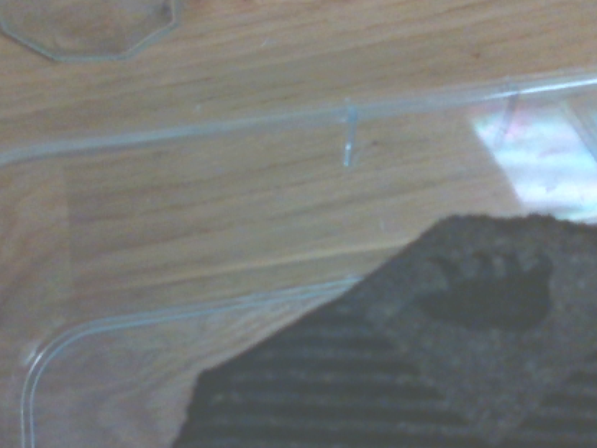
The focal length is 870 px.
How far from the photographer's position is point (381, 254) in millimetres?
263

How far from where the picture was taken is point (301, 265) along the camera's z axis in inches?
10.18

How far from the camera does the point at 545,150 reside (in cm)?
28.4

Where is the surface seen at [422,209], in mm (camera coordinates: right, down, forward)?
(38, -4, 270)

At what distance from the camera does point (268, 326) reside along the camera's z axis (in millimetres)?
250

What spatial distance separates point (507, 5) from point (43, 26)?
15.7 cm

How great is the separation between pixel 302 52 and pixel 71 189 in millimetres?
90

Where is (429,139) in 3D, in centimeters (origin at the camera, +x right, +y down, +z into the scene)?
(4.2, -2.7, 28.2)

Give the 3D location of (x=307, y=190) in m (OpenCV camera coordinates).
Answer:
(0.003, -0.010, 0.270)

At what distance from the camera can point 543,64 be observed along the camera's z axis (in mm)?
300

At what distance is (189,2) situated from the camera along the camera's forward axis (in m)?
0.30

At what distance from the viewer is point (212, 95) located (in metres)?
0.28

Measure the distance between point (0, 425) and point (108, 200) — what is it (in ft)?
0.24

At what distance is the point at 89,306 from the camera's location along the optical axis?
248mm

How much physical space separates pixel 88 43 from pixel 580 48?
16.5 centimetres

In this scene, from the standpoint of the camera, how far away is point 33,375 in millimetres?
238

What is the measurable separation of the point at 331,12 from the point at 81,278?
4.97 inches

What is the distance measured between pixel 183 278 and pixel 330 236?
4.6 cm
